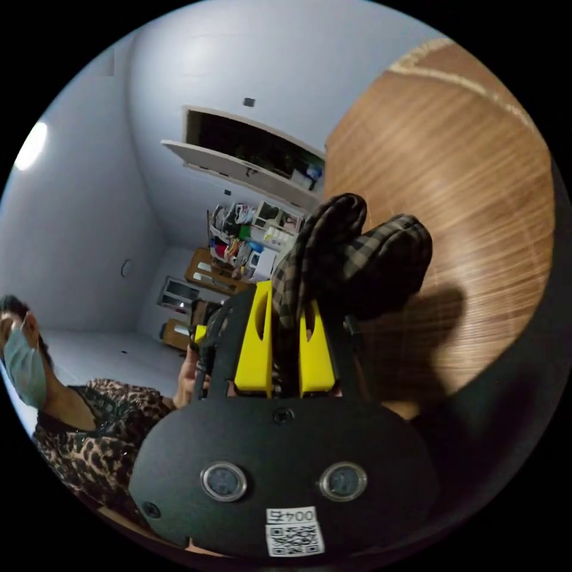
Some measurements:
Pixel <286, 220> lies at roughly 3.17 meters from the camera.
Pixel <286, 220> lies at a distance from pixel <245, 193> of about 1.00 meters.
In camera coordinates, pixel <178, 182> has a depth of 2.66 meters.
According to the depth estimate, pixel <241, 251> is 3.16 meters from the camera.
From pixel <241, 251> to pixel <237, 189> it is 1.28 meters.
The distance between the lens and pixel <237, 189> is 2.87 meters.
